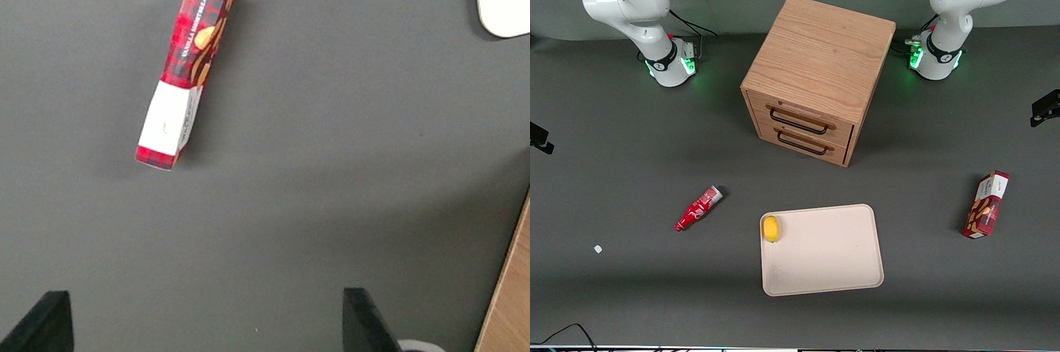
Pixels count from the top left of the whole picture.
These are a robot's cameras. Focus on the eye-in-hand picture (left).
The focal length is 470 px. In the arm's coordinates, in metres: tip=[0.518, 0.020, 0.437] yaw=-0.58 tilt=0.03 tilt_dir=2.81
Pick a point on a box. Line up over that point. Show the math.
Box: pixel (186, 66)
Going straight down, the gripper lands at: (236, 125)
Error right in the image ≈ -0.047 m
Error up in the image ≈ 0.077 m
Image right, in the arm's axes = (cos(yaw), sin(yaw)) = (cos(-0.58), sin(-0.58)) = (0.836, -0.548)
Image up, in the arm's axes = (-sin(yaw), cos(yaw)) = (0.548, 0.836)
Move = error right × image right + error up × image up = -0.047 × (0.836, -0.548) + 0.077 × (0.548, 0.836) = (0.003, 0.090) m
Goal = tip + move = (0.518, 0.020) + (0.003, 0.090) = (0.521, 0.110) m
Distance to move = √(0.003² + 0.090²) = 0.090 m
Already lined up (within 0.02 m)? 0.090 ≥ 0.02, so no
